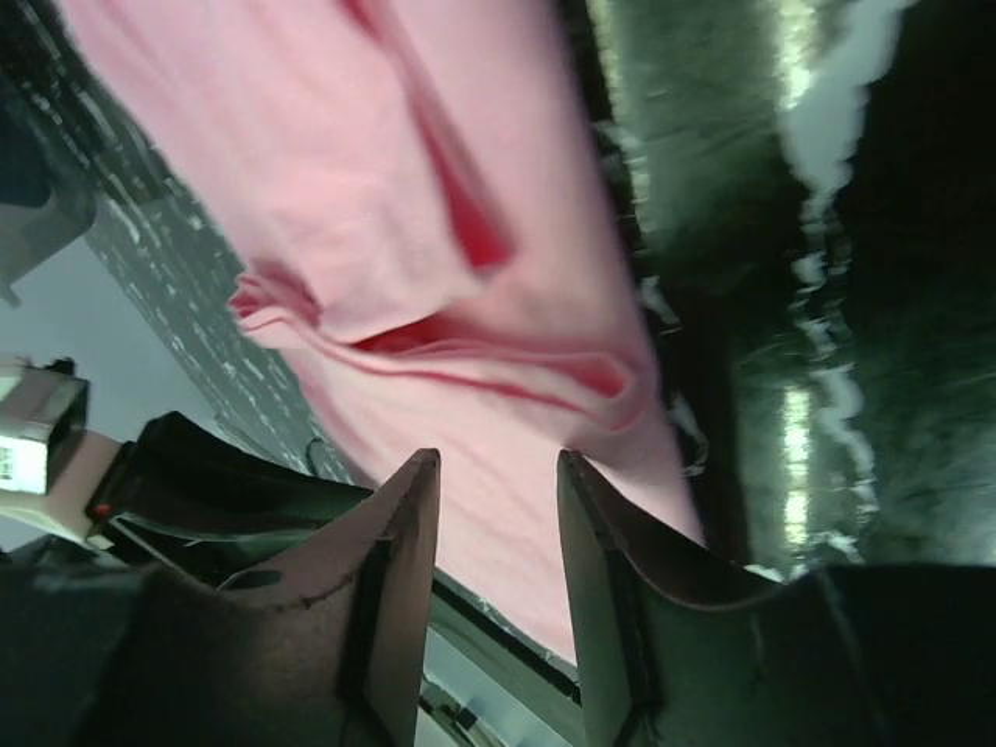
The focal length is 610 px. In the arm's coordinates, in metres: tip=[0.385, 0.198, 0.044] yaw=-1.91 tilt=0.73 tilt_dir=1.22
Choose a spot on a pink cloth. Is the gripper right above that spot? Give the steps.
Pink cloth: at (389, 156)
Spot straight below the gripper: (551, 408)
Gap right in the image ≈ -0.054 m
Gap up in the image ≈ 0.051 m
Image right, in the arm's axes = (cos(yaw), sin(yaw)) = (cos(-1.91), sin(-1.91)) = (-0.333, -0.943)
Image up, in the arm's axes = (-sin(yaw), cos(yaw)) = (0.943, -0.333)
Move = gap right × image right + gap up × image up = -0.054 × (-0.333, -0.943) + 0.051 × (0.943, -0.333) = (0.066, 0.034) m
Goal = tip + move = (0.385, 0.198) + (0.066, 0.034) = (0.451, 0.232) m
Length of the move = √(0.066² + 0.034²) = 0.074 m
Lined up (within 0.02 m)? 0.074 ≥ 0.02, so no
